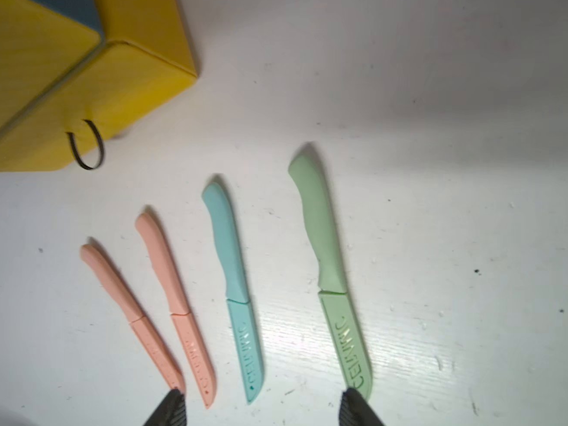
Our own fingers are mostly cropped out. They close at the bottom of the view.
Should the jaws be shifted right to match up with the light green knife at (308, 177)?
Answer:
yes
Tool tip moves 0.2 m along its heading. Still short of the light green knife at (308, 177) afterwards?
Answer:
no
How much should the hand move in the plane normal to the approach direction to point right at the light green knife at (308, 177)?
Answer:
right 0.031 m and up 0.036 m
